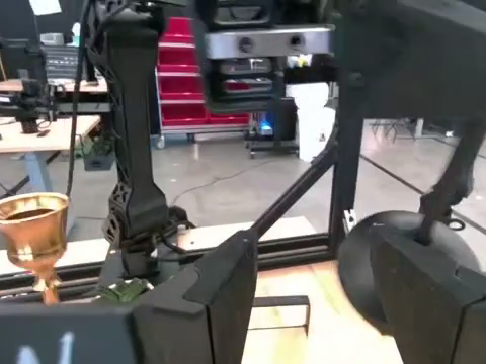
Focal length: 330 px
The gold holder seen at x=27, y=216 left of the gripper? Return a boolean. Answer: true
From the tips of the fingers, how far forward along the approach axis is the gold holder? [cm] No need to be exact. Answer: 5cm
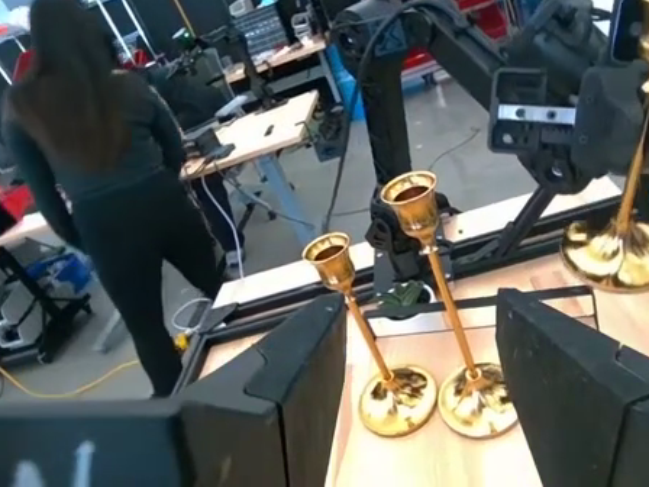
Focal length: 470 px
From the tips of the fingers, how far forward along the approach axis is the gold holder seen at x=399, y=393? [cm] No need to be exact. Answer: 21cm
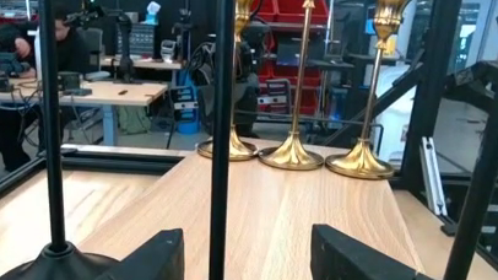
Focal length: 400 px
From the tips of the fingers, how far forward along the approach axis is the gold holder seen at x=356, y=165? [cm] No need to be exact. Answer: 27cm
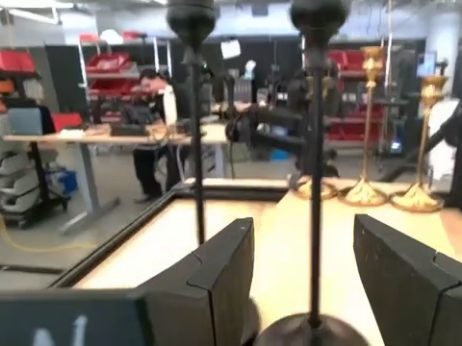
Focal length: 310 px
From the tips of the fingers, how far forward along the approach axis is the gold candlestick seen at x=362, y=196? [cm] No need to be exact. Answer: 29cm
